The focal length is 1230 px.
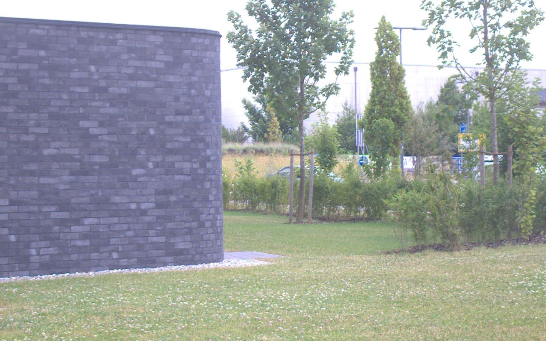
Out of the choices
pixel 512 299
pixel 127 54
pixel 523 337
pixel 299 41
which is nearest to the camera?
pixel 523 337

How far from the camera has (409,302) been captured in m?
11.1

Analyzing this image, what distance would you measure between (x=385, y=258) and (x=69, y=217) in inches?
166

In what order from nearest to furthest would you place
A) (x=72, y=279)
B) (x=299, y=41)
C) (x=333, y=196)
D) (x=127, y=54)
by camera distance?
(x=72, y=279) < (x=127, y=54) < (x=299, y=41) < (x=333, y=196)

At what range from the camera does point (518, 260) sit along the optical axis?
14.7 metres

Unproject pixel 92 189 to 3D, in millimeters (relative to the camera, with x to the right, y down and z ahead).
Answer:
(-2089, 216, 14221)

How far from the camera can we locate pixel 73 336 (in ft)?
30.4

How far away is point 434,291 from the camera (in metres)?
11.8

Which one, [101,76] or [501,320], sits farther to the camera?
[101,76]

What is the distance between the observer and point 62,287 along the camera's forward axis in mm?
12725

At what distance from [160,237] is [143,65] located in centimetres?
206

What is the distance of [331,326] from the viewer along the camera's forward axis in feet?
31.9

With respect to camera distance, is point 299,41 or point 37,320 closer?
point 37,320

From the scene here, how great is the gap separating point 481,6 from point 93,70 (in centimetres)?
677

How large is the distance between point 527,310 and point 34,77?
20.9 ft

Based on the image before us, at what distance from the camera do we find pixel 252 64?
80.2 feet

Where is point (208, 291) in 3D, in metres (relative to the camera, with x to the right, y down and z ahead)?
(-0.64, 1.20, 12.21)

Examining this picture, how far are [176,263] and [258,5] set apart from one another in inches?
413

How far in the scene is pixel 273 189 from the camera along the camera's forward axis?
29.5m

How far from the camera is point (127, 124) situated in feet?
47.5

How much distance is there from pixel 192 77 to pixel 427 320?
6.02 m

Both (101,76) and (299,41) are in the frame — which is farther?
(299,41)

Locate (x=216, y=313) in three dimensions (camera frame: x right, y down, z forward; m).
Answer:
(-0.48, 1.21, 10.47)
